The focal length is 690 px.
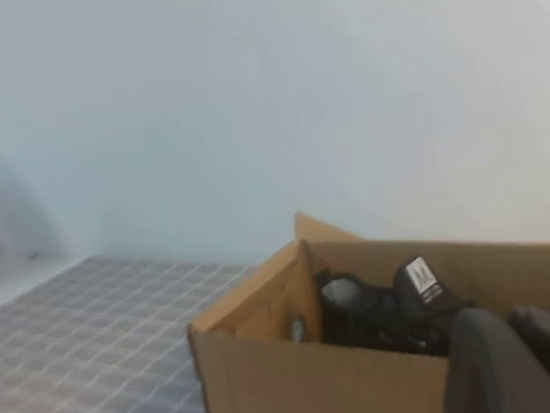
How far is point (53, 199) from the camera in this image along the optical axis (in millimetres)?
1272

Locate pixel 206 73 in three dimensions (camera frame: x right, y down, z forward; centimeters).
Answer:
(-9.8, -19.0, 99.6)

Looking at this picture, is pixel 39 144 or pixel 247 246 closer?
pixel 247 246

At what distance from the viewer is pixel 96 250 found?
4.149 ft

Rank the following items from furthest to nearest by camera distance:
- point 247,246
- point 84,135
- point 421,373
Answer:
point 84,135
point 247,246
point 421,373

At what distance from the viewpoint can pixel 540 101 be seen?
788 millimetres

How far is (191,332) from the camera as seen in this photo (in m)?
0.62

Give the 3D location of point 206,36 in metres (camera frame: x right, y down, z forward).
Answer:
(-0.096, -0.237, 0.974)

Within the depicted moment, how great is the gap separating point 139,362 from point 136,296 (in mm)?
223

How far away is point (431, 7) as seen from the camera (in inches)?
31.81

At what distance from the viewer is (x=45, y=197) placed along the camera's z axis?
128.3cm

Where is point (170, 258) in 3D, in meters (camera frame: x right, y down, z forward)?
(-0.177, 0.088, 1.167)

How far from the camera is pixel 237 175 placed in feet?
3.40

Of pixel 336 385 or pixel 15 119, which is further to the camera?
pixel 15 119

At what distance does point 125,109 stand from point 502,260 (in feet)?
2.15

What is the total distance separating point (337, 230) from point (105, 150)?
48.8cm

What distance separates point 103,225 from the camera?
4.032 ft

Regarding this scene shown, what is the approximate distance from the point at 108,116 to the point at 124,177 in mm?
106

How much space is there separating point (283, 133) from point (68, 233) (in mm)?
532

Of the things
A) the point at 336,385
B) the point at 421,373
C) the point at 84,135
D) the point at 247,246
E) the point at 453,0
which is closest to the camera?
the point at 421,373

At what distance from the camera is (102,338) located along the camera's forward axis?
92.4cm

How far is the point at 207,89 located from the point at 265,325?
0.42 meters

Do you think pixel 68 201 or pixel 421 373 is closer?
pixel 421 373
